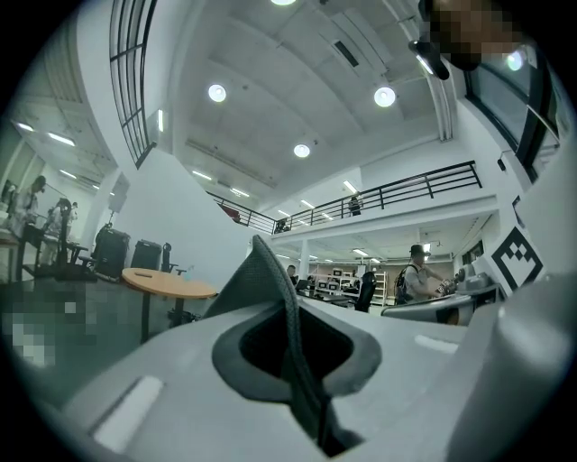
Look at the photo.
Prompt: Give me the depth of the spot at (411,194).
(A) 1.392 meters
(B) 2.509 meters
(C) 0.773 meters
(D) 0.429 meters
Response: (B)

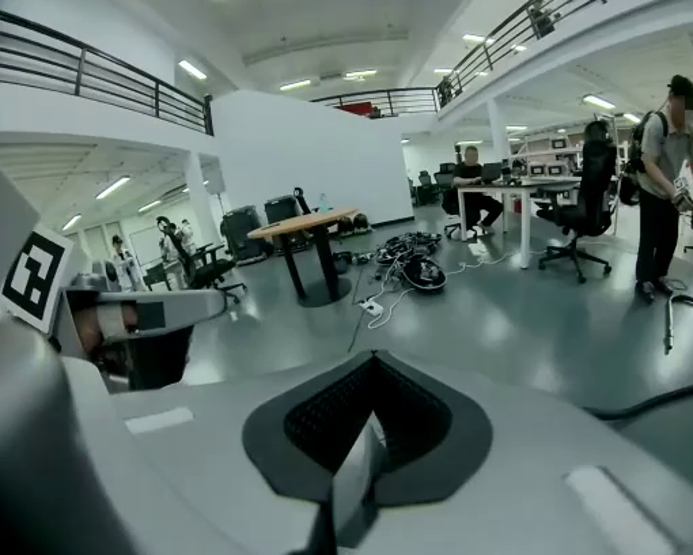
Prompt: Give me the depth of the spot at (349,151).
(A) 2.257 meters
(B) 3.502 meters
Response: (B)

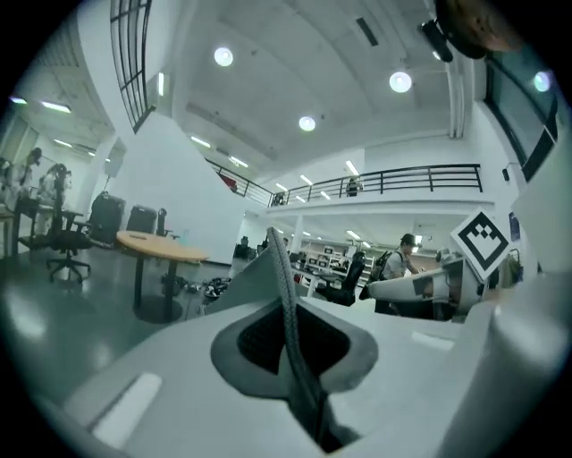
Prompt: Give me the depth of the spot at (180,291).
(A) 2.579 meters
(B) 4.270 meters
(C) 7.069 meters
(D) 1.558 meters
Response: (D)

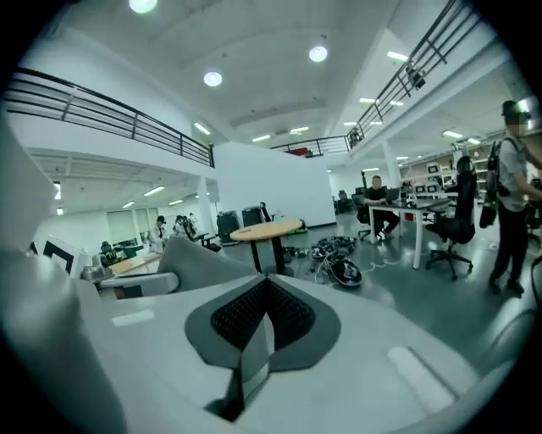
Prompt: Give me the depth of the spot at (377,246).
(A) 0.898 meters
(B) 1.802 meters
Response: (B)

